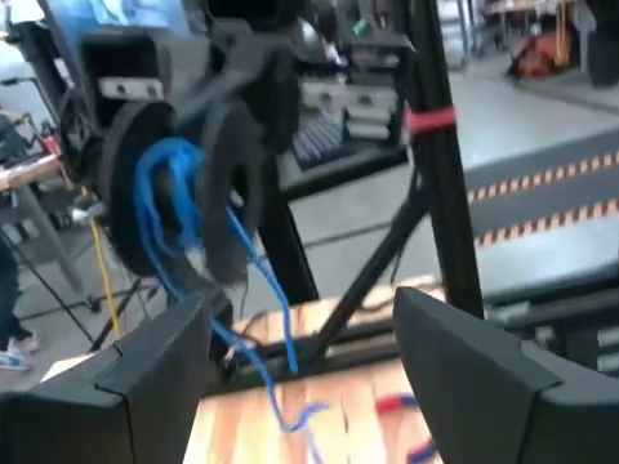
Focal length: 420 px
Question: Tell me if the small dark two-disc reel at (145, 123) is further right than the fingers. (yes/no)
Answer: No

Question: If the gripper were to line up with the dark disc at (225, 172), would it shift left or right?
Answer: Left!

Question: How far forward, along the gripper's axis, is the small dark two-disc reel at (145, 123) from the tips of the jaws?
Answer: 5.4 cm or so.

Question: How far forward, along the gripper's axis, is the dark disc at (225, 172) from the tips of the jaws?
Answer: I'd say 6.1 cm.

